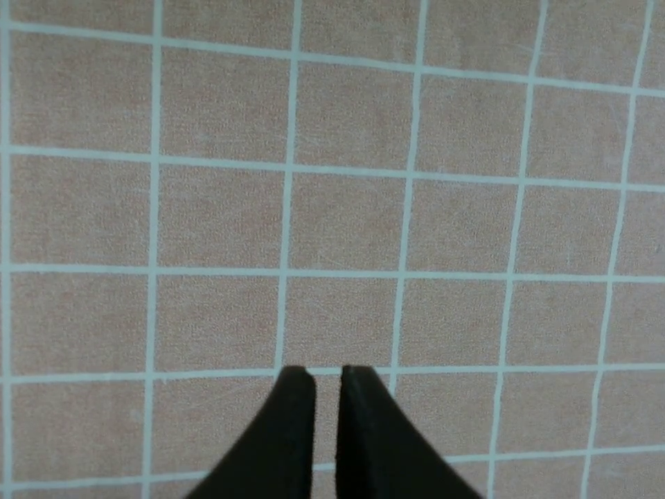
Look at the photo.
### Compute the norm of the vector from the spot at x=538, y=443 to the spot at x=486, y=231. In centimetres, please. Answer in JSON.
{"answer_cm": 10.4}

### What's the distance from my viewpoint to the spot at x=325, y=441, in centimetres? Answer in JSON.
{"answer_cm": 25.9}

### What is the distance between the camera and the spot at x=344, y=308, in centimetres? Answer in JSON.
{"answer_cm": 25.2}

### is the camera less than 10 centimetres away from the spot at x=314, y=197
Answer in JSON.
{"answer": false}

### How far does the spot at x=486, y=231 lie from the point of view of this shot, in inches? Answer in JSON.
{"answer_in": 10.5}

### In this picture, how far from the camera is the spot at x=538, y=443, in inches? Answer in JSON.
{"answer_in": 11.4}

